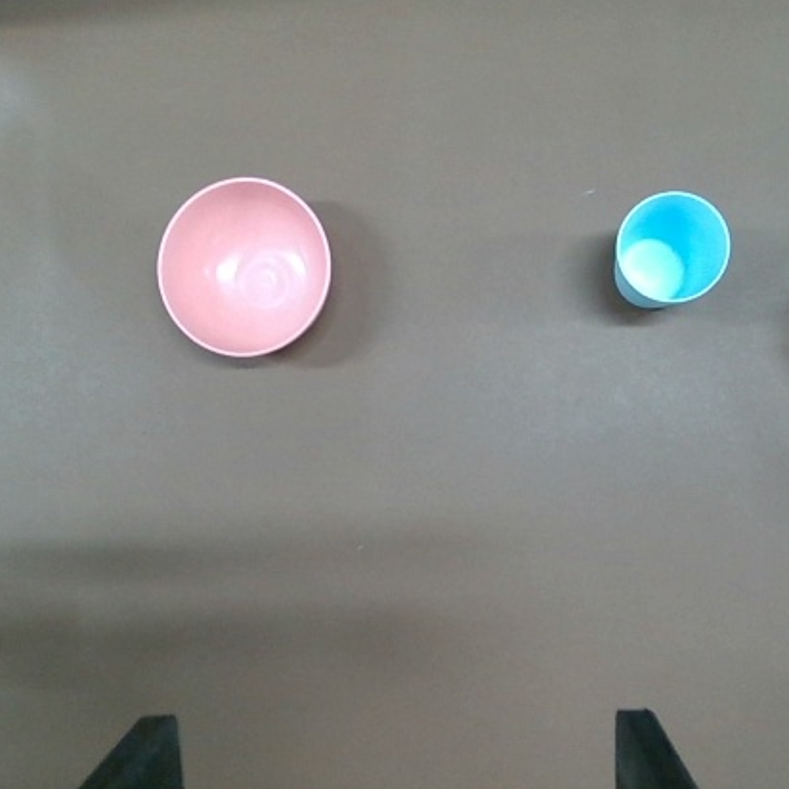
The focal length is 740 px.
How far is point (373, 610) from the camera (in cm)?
60.5
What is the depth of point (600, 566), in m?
0.59
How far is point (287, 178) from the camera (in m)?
0.60
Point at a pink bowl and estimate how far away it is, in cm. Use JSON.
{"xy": [243, 262], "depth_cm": 59.1}
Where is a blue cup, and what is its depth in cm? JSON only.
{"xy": [671, 247], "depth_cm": 57.2}
